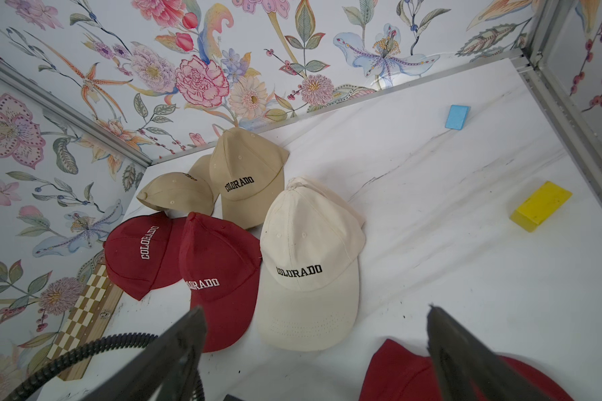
Suppose a straight sweep across the picture passes the cream cap located at (311, 265) and then the yellow block located at (542, 206). Does it end on the right or left side?
Answer:
right
Swiping the yellow block located at (542, 206) away from the gripper: right or left, from the camera's view?
Answer:
right
